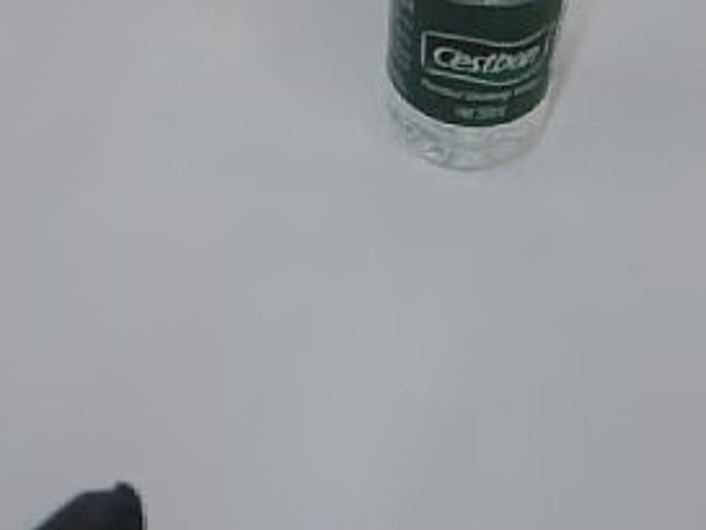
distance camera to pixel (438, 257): 0.424 metres
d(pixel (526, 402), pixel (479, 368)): 0.019 metres
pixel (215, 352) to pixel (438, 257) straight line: 0.080 metres
